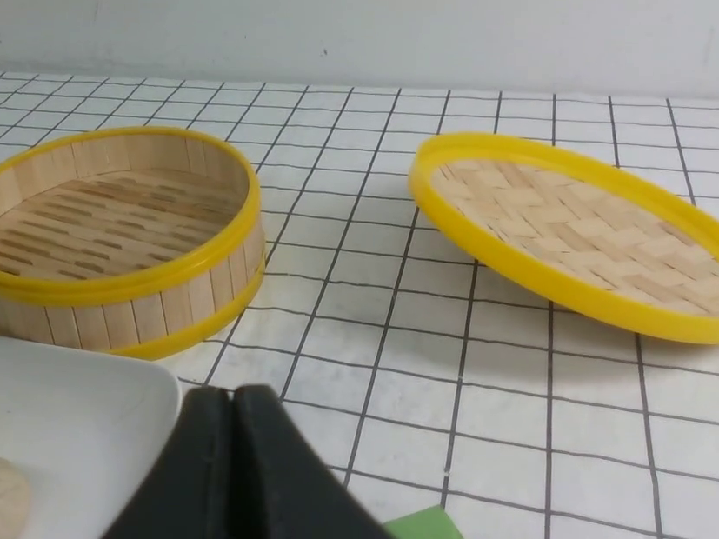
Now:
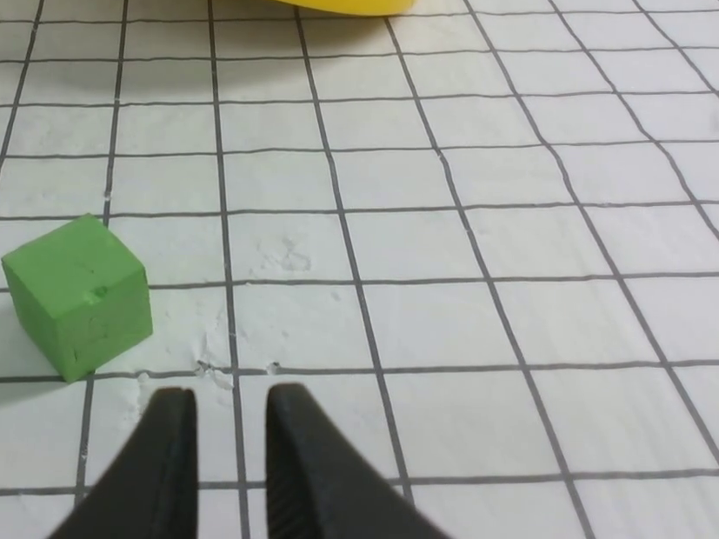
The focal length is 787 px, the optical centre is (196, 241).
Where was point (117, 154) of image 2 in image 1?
[457, 432]
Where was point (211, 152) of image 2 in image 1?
[541, 447]
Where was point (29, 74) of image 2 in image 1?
[388, 339]
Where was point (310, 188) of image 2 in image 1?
[632, 504]
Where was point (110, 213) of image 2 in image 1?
[448, 489]
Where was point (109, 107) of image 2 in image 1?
[453, 383]
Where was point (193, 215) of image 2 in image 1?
[519, 507]
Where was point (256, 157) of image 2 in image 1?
[582, 461]
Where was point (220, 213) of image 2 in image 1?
[544, 511]
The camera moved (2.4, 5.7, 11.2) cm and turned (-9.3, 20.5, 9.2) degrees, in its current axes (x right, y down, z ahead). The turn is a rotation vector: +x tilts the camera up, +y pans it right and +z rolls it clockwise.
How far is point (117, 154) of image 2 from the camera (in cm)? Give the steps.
Same point in image 1: (457, 432)
Lens distortion: small
Corrected for the turn = (457, 432) rotated by (9.3, -20.5, -9.2) degrees = (180, 275)
Shift in y = 275 − 154 = 121 px
Pixels from centre = 275 − 241 = 34 px
Depth = (focal length × move down − pixels from centre × move ahead) / shift = (787 × 5.7 − 34 × 11.2) / 121 = (4485.9 − 380.8) / 121 = 4105.1 / 121 = 33.9 cm
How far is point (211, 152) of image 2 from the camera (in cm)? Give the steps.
Same point in image 1: (541, 447)
Lens distortion: small
Corrected for the turn = (541, 447) rotated by (9.3, -20.5, -9.2) degrees = (251, 273)
Shift in y = 273 − 152 = 121 px
Pixels from centre = 273 − 241 = 32 px
Depth = (focal length × move down − pixels from centre × move ahead) / shift = (787 × 5.7 − 32 × 11.2) / 121 = (4485.9 − 358.4) / 121 = 4127.5 / 121 = 34.1 cm
